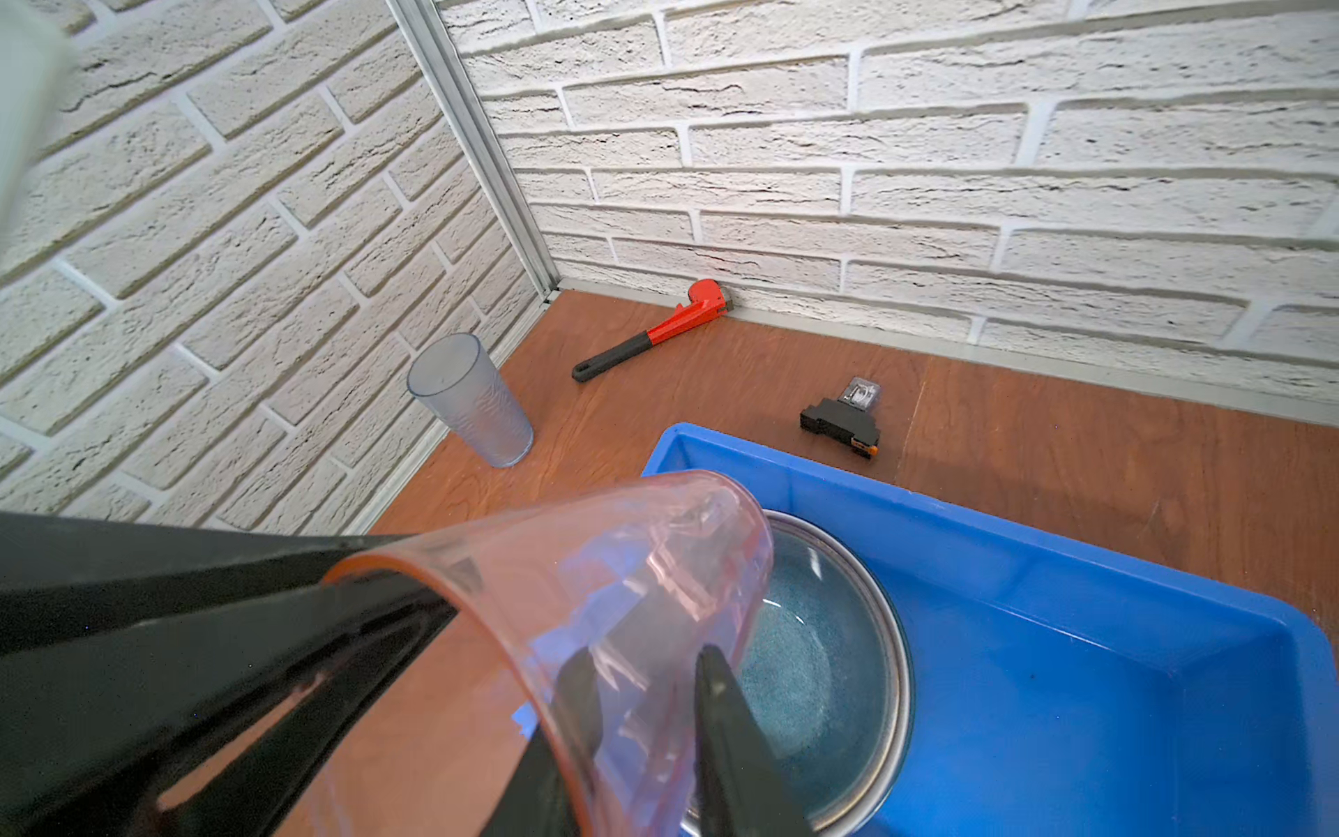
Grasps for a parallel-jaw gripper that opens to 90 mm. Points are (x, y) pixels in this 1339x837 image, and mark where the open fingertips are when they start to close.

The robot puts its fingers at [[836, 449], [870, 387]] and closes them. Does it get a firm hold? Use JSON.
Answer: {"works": true}

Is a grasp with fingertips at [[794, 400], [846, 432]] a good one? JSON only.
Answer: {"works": false, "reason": "finger_hits_object"}

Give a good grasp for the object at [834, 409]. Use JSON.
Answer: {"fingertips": [[794, 412], [884, 419]]}

